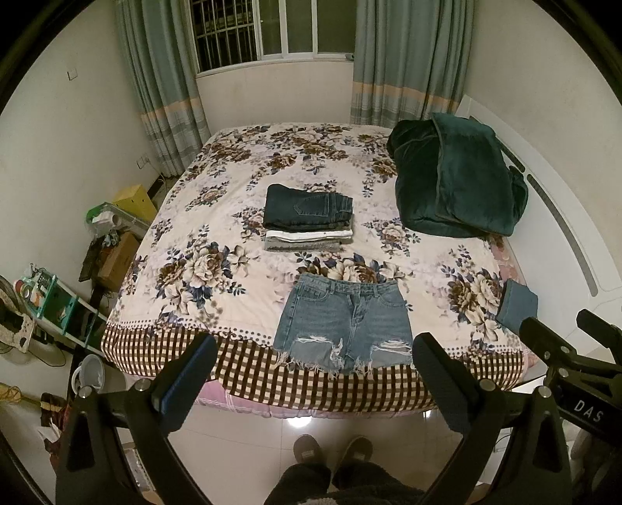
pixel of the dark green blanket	(455, 183)
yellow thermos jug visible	No.
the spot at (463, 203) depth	77 cm.
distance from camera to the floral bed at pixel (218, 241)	91 cm.
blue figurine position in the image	Can't see any blue figurine.
